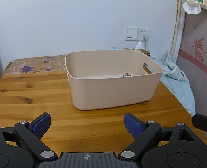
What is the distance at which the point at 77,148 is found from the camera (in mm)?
288

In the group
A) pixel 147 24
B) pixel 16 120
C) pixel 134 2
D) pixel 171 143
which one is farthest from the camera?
pixel 147 24

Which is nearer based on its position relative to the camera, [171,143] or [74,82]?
[171,143]

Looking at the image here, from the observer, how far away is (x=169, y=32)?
838 mm

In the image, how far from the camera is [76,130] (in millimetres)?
335

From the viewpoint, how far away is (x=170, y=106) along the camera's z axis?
0.439 metres

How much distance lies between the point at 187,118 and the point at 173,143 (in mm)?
413

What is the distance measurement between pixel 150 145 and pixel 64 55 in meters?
0.741

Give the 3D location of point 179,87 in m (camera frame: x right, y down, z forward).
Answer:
(0.427, 0.021, 0.676)

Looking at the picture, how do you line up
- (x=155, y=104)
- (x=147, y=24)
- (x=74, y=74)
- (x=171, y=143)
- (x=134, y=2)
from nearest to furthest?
(x=171, y=143)
(x=155, y=104)
(x=74, y=74)
(x=134, y=2)
(x=147, y=24)

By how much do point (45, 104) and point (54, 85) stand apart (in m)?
0.111

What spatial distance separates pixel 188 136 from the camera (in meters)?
0.076

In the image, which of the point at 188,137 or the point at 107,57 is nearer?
the point at 188,137

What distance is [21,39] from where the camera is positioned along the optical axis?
639 millimetres

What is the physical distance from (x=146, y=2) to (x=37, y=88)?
2.487 feet

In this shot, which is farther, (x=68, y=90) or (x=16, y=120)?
(x=68, y=90)

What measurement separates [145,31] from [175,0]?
34.4 centimetres

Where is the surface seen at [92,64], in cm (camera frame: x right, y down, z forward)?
(-4.3, -7.3, 52.1)

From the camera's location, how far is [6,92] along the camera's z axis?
42.4 centimetres

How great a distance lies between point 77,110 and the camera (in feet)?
1.303

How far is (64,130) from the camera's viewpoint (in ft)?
1.076

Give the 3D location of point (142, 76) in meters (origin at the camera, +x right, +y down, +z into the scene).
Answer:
(0.105, -0.020, 0.359)

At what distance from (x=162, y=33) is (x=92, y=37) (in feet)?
1.591
